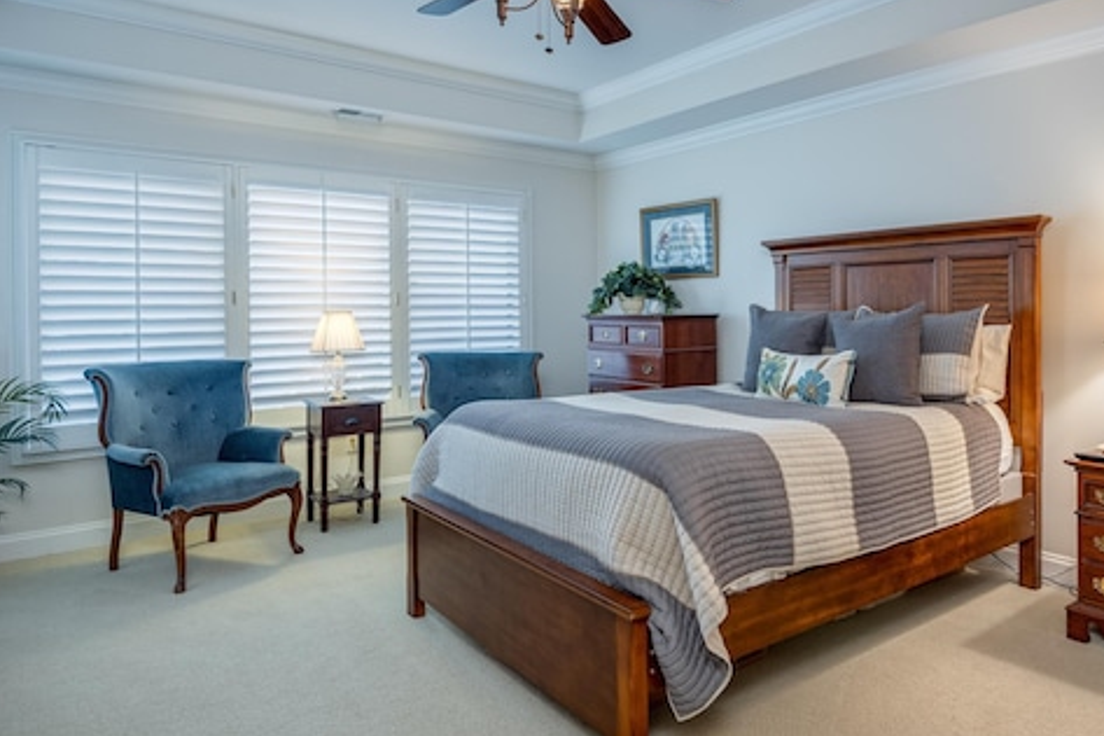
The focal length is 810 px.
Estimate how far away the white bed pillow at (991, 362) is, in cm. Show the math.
Endpoints: (996, 324), (987, 402)
Real size ≈ 35.7 cm
Size in the image = √((996 − 987)² + (402 − 324)²) = 79 px
Depth = focal length × real size / size in the image = 810 × 35.7 / 79 = 366.0 cm
